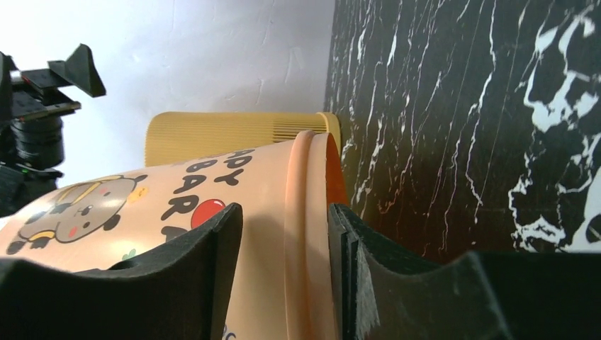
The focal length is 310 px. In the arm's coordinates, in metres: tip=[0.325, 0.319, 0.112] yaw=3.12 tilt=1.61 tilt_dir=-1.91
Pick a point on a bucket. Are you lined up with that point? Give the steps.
Bucket: pixel (107, 217)
Going straight down, the gripper lands at: (283, 208)
Gap right in the picture: about -0.039 m
Gap up in the picture: about 0.025 m, after correcting for the viewing angle (in raw pixels, the point is below the landing spot)
Picture right, in the arm's axes = (cos(yaw), sin(yaw)) = (cos(3.12), sin(3.12)) = (-1.000, 0.022)
Picture up, in the arm's axes = (-sin(yaw), cos(yaw)) = (-0.022, -1.000)
Move = gap right * picture right + gap up * picture up = -0.039 * (-1.000, 0.022) + 0.025 * (-0.022, -1.000) = (0.038, -0.026) m
New position = tip + move = (0.325, 0.319) + (0.038, -0.026) = (0.363, 0.293) m
Distance to move = sqrt(0.038^2 + (-0.026)^2) = 0.046 m
Lined up (within 0.02 m)? 0.046 >= 0.02, so no
